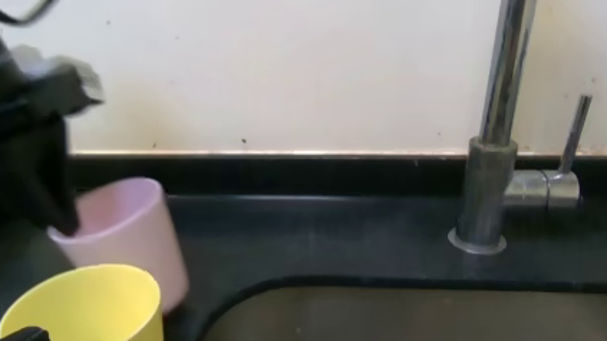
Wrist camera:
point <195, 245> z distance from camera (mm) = 370
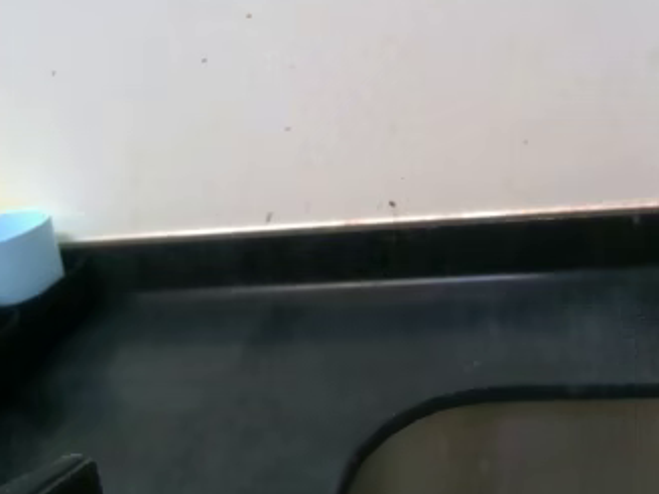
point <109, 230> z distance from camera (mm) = 528
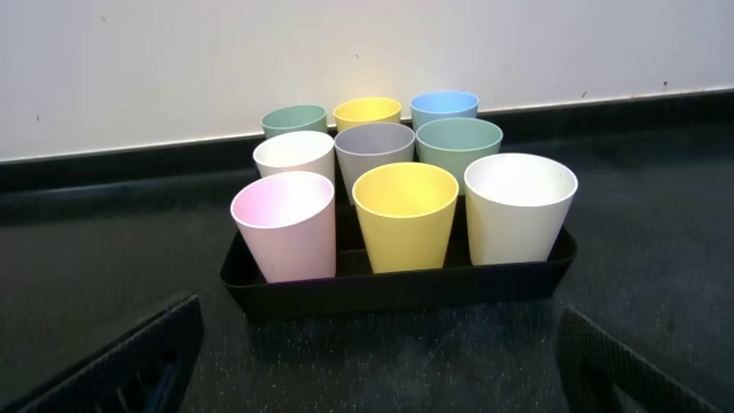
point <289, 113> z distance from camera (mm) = 533
